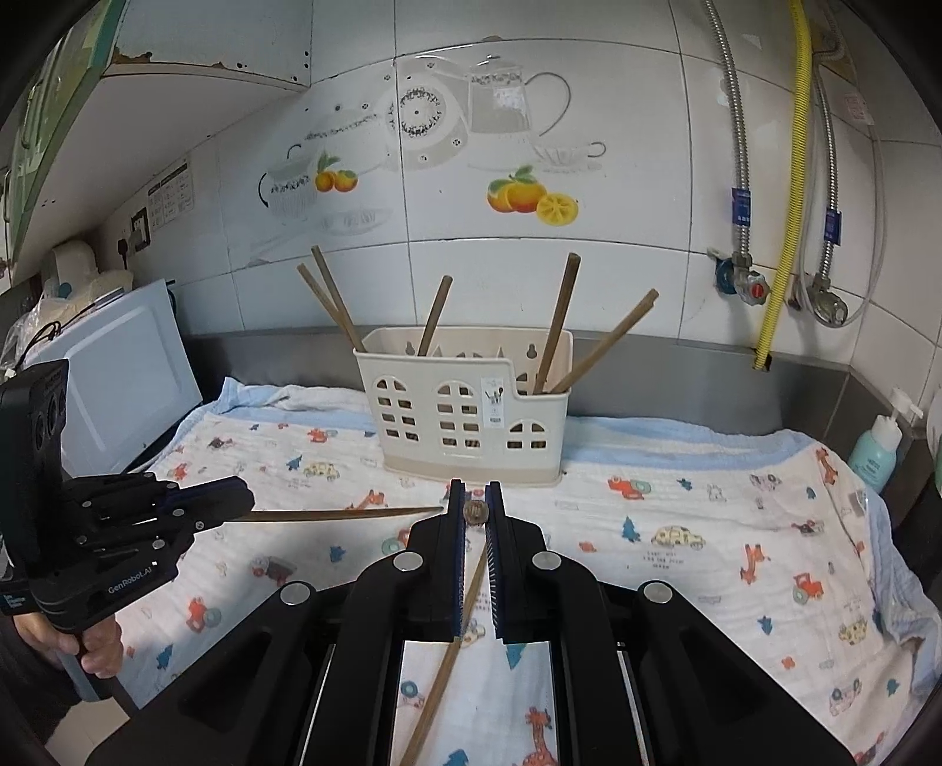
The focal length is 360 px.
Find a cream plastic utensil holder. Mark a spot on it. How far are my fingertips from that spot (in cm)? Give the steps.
Where the fingertips would meet: pixel (473, 500), depth ≈ 12.9 cm
Cream plastic utensil holder: pixel (453, 416), depth ≈ 32.7 cm
Forward = object depth - fingertip depth = 32.7 - 12.9 = 19.8 cm
Right of the fingertips ≈ -1.6 cm
Down from the fingertips ≈ -2.3 cm
Straight-line distance = √(forward² + right² + down²) = √(19.8² + (-1.6)² + (-2.3)²) = 20.0 cm
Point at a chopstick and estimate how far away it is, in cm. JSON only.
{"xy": [646, 304], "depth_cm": 21.1}
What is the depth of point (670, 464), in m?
0.363
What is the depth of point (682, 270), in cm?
34.6
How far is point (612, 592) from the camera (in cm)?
7.0
